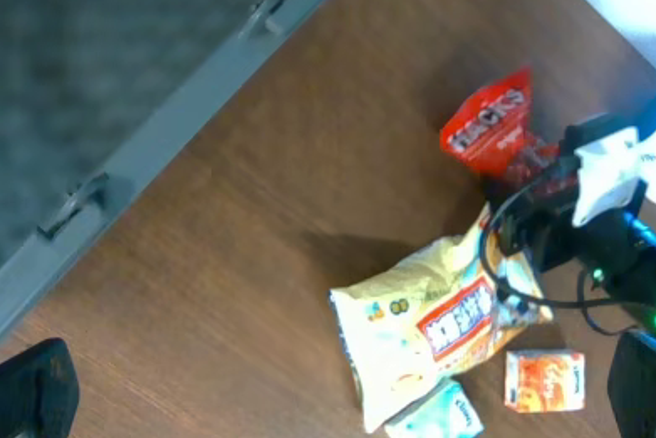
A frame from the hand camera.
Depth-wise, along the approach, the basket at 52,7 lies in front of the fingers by 37 centimeters.
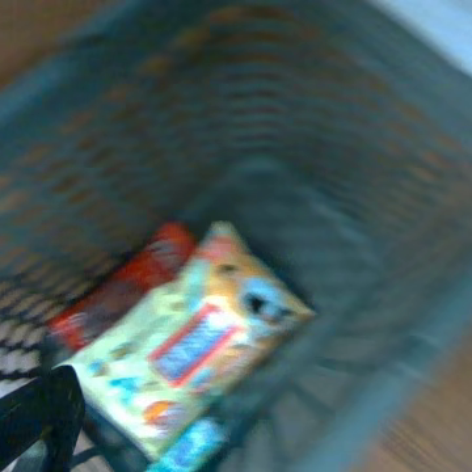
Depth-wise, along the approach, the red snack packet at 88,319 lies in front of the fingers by 28 centimeters.
